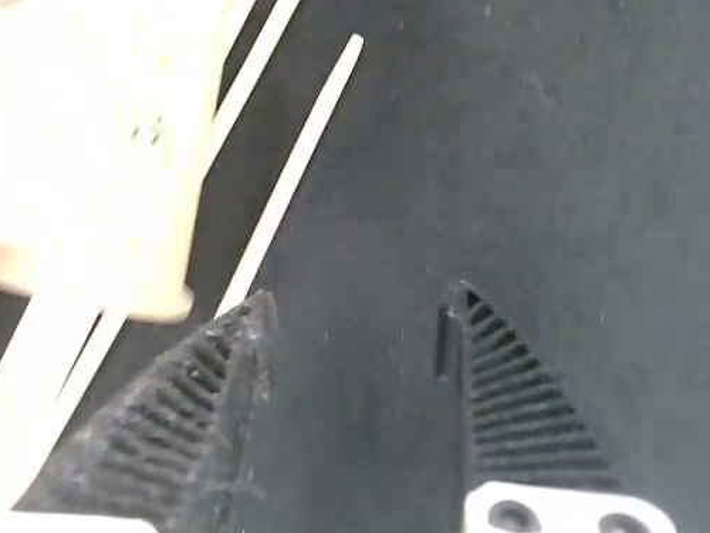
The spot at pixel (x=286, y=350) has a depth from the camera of 20.2cm.
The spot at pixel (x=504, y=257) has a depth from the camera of 23.3cm.
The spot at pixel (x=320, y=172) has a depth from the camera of 20.3cm.
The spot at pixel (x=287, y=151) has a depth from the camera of 19.8cm.
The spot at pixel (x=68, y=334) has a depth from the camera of 17.5cm.
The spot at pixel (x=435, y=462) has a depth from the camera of 22.6cm.
